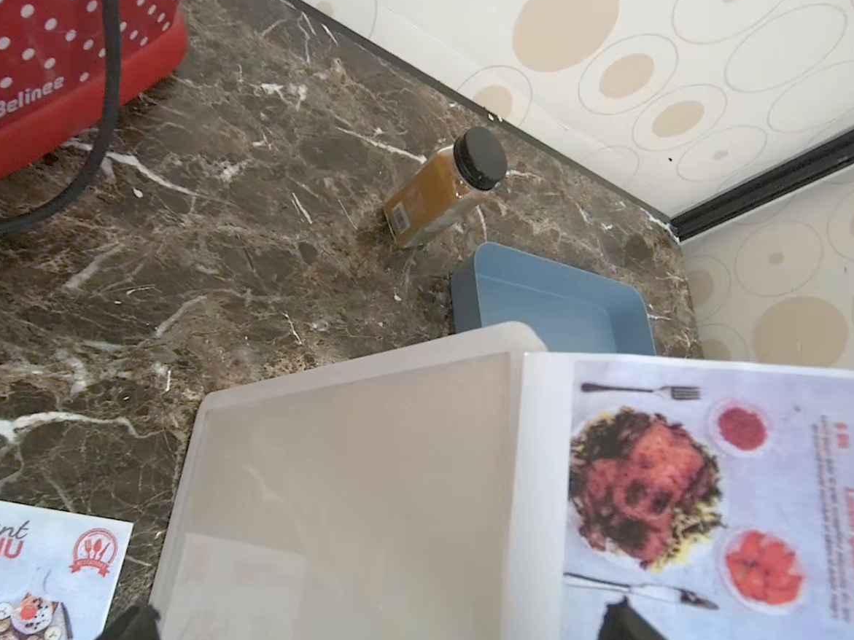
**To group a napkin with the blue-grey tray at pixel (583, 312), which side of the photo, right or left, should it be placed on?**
Right

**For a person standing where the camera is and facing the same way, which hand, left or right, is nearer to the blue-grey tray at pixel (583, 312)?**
Right

